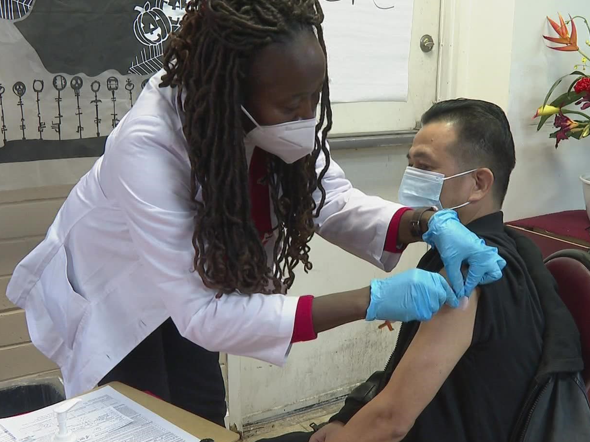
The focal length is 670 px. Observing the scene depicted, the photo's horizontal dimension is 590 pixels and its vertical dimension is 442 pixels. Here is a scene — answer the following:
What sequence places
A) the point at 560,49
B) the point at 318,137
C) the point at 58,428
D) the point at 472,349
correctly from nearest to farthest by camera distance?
the point at 58,428, the point at 472,349, the point at 318,137, the point at 560,49

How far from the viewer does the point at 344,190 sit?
1.51m

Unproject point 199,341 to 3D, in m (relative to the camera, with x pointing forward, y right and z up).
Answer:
(1.10, -0.15, -0.19)

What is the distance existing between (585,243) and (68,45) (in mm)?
1685

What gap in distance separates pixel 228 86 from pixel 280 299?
1.14 ft

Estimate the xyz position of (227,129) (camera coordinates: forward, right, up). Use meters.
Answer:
(1.09, -0.11, 0.15)

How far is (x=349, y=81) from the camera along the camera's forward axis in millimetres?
2321

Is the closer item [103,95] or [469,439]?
[469,439]

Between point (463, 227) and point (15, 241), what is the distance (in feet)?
4.37

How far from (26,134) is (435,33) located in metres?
1.48

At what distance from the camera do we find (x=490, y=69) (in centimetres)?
253

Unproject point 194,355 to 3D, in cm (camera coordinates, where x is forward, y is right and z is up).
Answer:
(146, -21, -29)

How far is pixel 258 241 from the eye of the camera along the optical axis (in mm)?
1189

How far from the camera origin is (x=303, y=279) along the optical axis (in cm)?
240

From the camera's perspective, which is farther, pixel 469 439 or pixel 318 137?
pixel 318 137

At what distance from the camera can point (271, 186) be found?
4.31 ft

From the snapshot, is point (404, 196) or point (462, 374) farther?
point (404, 196)

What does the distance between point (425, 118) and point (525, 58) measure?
1.26 m

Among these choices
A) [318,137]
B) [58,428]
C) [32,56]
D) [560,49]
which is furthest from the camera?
[560,49]

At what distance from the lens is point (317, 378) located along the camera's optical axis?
2.56 m

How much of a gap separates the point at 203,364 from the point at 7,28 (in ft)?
3.14

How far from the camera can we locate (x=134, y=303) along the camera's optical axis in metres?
1.26

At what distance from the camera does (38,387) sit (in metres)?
1.99
